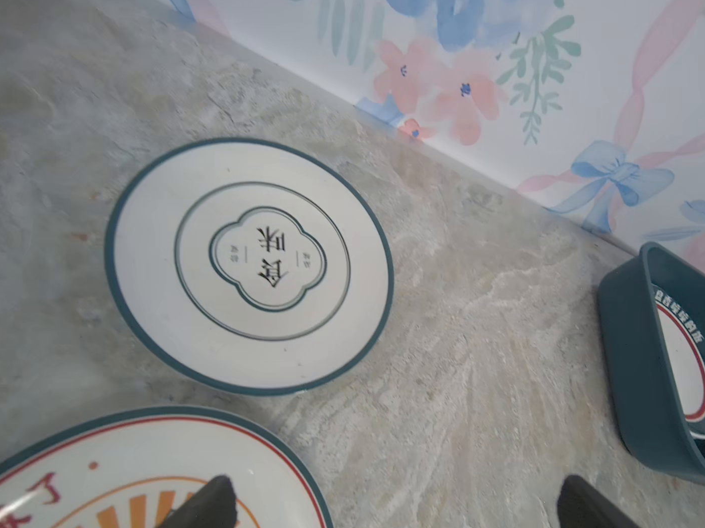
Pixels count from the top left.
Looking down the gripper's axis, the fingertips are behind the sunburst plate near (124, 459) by 0.053 m.
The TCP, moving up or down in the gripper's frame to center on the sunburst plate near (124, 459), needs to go 0.055 m down.
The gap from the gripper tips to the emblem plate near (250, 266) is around 0.192 m.
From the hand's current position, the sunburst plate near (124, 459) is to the left.
